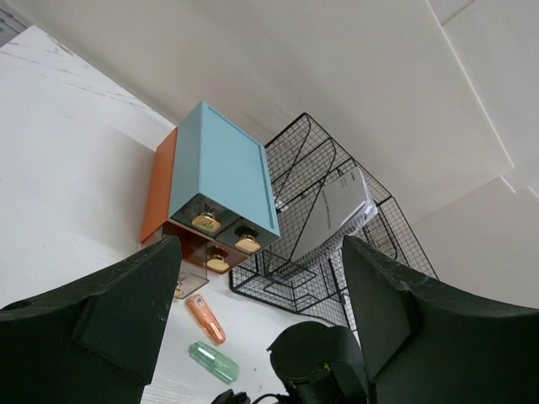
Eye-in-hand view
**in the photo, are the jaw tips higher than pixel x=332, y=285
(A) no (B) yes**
B

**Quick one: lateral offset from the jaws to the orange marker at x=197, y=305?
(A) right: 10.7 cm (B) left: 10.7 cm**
B

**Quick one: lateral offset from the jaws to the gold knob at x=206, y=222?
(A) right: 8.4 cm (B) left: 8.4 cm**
B

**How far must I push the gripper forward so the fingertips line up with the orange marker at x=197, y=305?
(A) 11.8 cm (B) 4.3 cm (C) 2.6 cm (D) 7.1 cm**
A

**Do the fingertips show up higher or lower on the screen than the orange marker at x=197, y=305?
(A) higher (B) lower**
A

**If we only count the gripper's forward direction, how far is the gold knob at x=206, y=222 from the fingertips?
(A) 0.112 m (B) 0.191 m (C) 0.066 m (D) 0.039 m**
B

